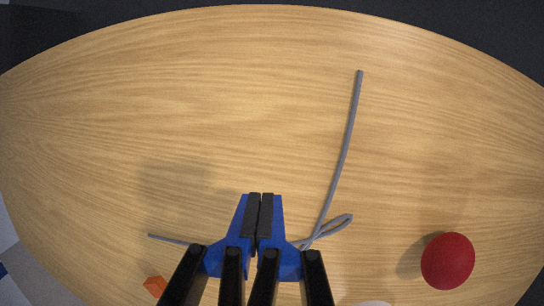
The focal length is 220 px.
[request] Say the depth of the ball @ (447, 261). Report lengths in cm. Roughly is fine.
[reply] 15cm
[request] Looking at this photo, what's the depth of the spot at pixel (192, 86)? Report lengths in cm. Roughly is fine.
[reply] 20cm
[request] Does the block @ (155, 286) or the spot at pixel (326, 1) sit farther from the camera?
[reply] The spot at pixel (326, 1)
